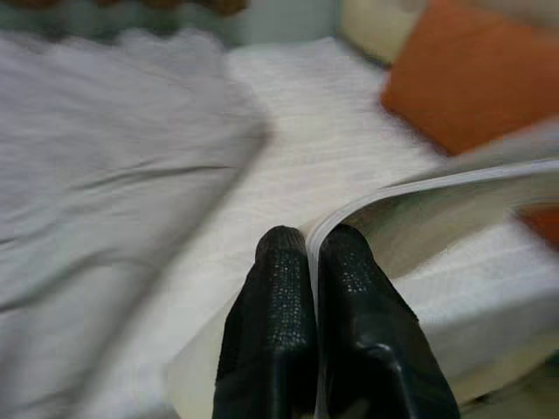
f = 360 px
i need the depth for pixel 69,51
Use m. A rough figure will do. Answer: Depth: 0.82 m.
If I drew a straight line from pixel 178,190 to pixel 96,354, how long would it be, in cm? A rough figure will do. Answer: Approximately 21 cm.
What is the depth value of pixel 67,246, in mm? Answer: Roughly 368 mm.
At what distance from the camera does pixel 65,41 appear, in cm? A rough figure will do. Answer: Roughly 86 cm.
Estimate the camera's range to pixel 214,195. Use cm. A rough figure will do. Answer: About 48 cm from the camera.
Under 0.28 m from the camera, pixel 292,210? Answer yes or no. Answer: no
